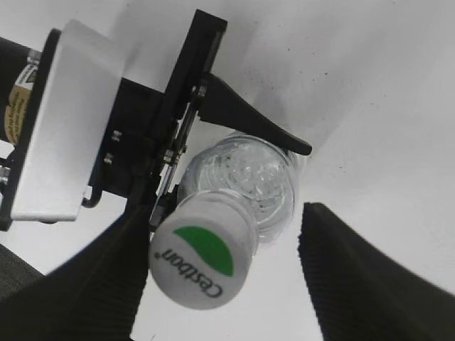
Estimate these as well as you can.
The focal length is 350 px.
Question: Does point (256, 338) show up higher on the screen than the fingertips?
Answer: No.

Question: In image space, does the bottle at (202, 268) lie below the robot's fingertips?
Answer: Yes.

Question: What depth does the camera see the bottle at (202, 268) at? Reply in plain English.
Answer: The bottle at (202, 268) sits 9.6 cm from the camera.

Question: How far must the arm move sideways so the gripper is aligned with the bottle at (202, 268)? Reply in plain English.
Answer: The left/right displacement of the bottle at (202, 268) relative to the tool tip is 0.7 cm left.

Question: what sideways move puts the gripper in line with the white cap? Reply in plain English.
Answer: Centering the tool tip on the white cap calls for a sideways translation of 0.7 cm left.

